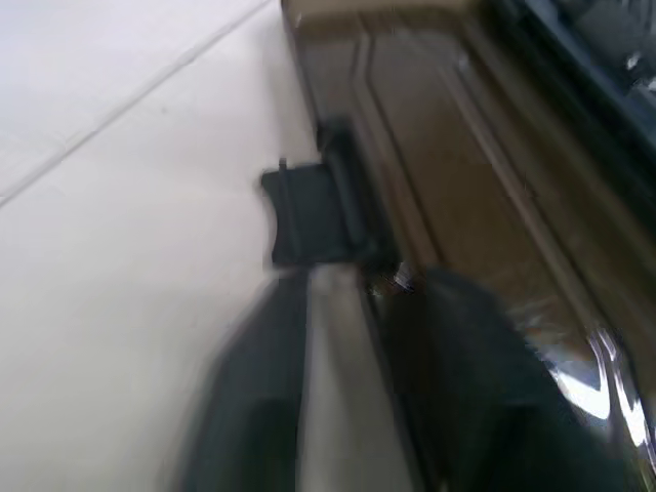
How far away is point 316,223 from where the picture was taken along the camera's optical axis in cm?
10.3

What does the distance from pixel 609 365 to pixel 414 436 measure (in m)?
0.052

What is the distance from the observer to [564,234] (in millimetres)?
108

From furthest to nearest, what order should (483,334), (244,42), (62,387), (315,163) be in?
1. (244,42)
2. (315,163)
3. (62,387)
4. (483,334)

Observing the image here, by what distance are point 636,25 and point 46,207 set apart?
0.192m

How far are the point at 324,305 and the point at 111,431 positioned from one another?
0.053 m

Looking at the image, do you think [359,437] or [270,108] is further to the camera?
[270,108]

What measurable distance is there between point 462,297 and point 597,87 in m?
0.087

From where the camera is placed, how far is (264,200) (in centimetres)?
11.4

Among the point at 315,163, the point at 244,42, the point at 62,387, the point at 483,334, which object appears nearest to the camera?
the point at 483,334

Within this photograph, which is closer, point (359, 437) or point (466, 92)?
point (359, 437)

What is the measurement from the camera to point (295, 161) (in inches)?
4.71

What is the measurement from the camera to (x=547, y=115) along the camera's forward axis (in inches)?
4.99

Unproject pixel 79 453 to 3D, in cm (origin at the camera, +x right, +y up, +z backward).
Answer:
(-5.1, -4.3, -8.3)

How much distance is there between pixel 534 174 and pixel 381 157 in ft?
0.146

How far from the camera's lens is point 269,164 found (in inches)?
4.89

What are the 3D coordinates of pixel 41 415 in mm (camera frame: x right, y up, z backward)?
(-62, -36, -87)

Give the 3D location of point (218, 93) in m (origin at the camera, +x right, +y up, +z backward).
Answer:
(-0.037, 0.052, -0.138)

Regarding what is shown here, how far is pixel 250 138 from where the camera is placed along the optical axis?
12.9 cm

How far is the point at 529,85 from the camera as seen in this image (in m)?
0.133

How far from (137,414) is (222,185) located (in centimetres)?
6.4

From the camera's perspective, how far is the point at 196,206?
0.376ft

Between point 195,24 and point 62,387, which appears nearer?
point 62,387
